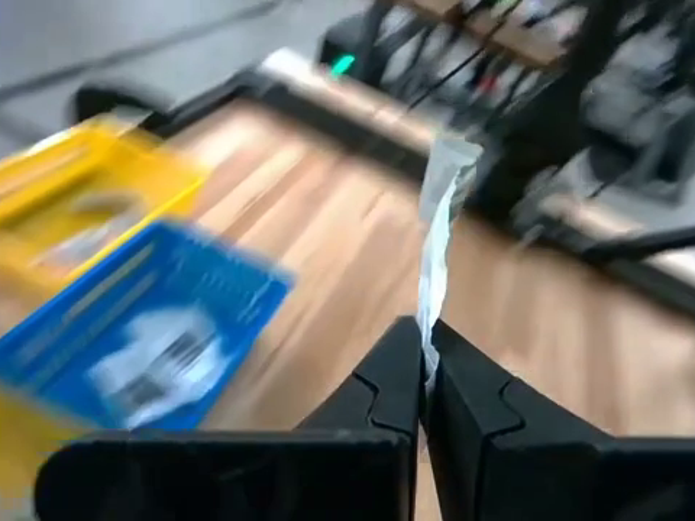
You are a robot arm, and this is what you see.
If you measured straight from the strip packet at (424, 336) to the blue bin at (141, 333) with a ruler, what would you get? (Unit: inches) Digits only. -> 11.8
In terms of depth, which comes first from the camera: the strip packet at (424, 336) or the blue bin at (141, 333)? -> strip packet
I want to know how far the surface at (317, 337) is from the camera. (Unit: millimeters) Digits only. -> 391
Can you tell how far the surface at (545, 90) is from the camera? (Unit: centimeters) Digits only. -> 48.8
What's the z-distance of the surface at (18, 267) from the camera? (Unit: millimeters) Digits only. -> 314
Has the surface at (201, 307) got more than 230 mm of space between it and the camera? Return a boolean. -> true
